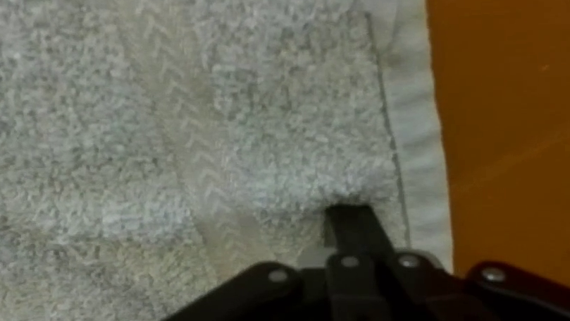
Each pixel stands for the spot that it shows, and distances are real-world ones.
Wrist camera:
**Question:** Next, the distance between the spot at (364, 257) and the spot at (281, 187). Roughly is fine.
**Answer:** Around 4 cm, point to point.

**Question:** From the viewpoint of this shot, is the spot at (497, 209) under 30 cm away?
**Answer:** Yes.

**Question:** Verify: the spot at (2, 5) has smaller depth from the camera than the spot at (278, 176).
**Answer:** Yes.

**Question:** the spot at (364, 257) further than 30 cm from cam
**Answer:** No.

**Question:** How far is the spot at (2, 5) located from the spot at (272, 222)? Roughly is fine.
**Answer:** Approximately 10 cm.

**Question:** How far is the spot at (273, 198) from me, looking through this camera? Roughly is fine.
**Answer:** Maybe 17 cm.

**Question:** Give the depth of the spot at (281, 187) relative to the camera. Roughly is fine.
**Answer:** About 16 cm from the camera.

